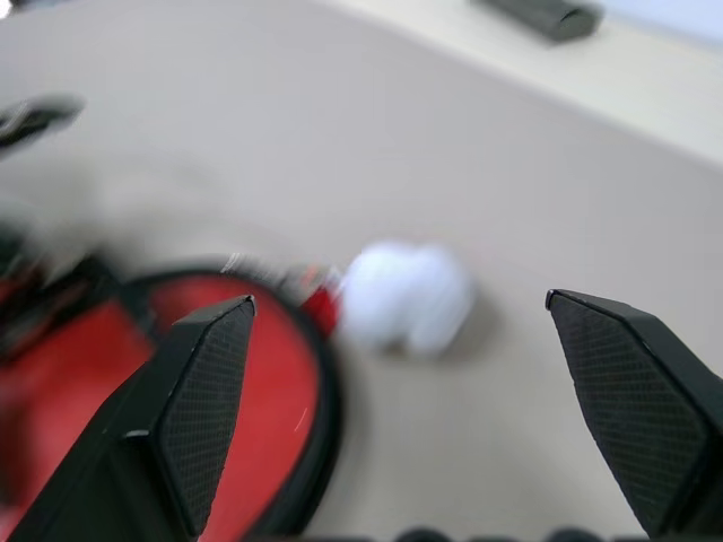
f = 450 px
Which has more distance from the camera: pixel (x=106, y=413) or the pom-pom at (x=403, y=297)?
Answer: The pom-pom at (x=403, y=297) lies farther out.
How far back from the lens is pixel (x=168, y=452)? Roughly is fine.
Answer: 6 centimeters or so.
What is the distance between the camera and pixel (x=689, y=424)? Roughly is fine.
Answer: I'd say 6 centimeters.
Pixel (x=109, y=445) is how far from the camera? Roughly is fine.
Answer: I'd estimate 6 centimeters.
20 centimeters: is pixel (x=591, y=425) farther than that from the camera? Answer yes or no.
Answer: No.
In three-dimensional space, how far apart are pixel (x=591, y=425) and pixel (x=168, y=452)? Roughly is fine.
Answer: I'd say 8 centimeters.
